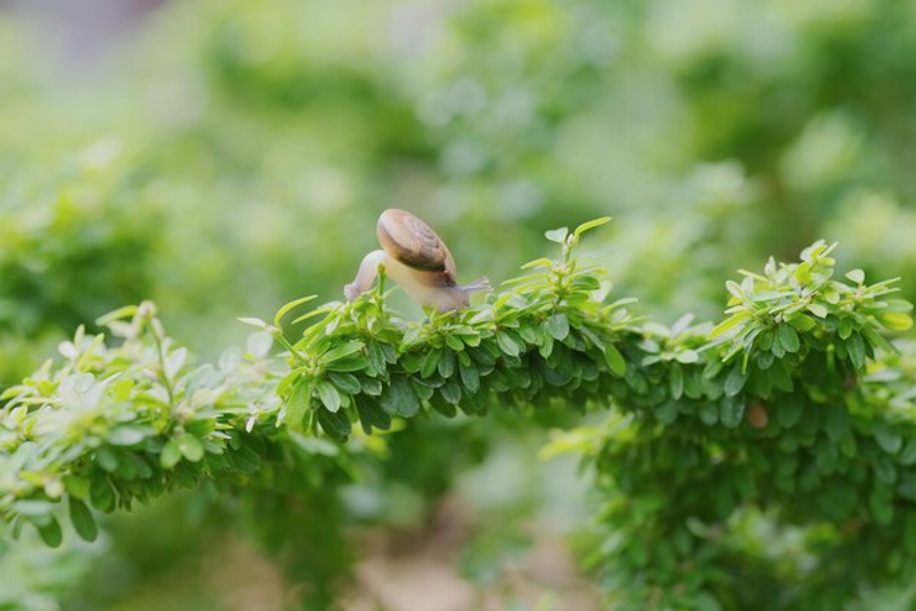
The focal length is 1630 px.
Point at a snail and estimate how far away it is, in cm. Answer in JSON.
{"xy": [414, 265], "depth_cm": 22.7}
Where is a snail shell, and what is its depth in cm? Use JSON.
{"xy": [416, 246], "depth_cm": 22.6}
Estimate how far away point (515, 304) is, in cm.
22.8
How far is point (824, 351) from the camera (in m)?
0.23
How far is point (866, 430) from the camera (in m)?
0.24
